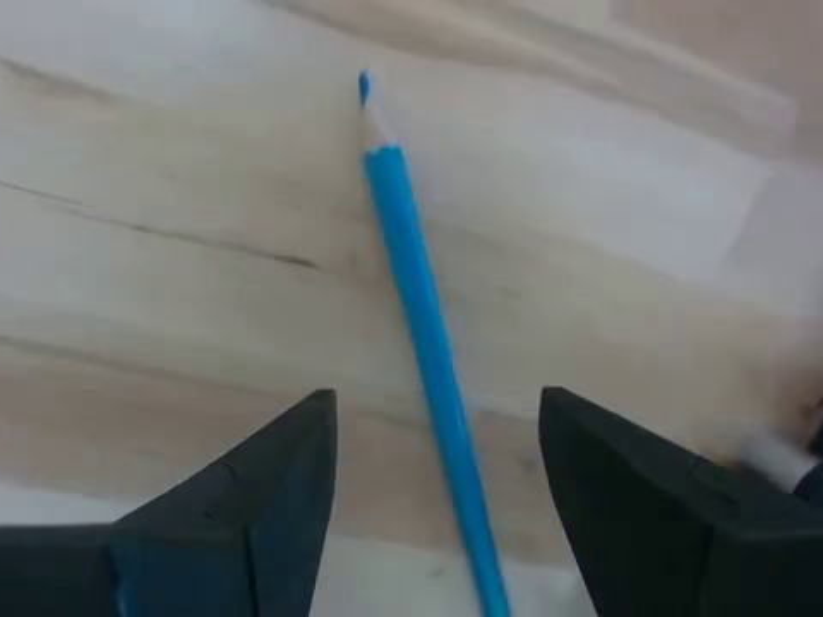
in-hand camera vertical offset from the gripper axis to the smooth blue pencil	up 2 inches
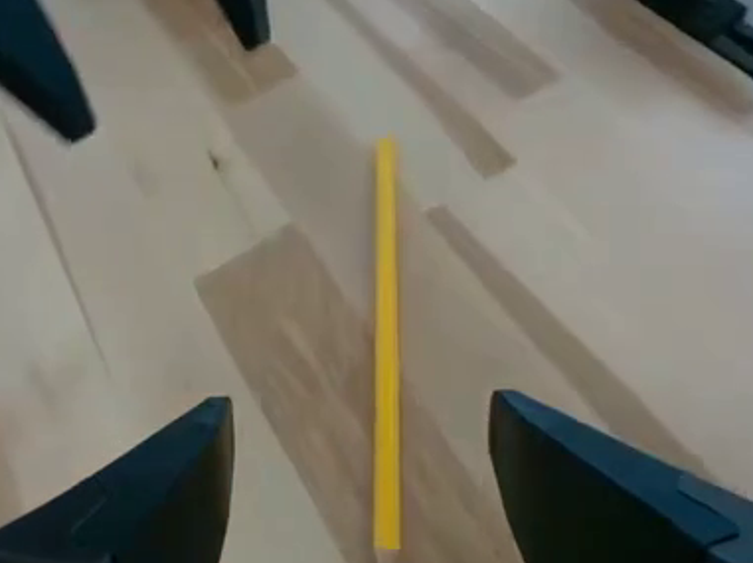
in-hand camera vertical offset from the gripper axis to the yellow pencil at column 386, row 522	down 3 inches
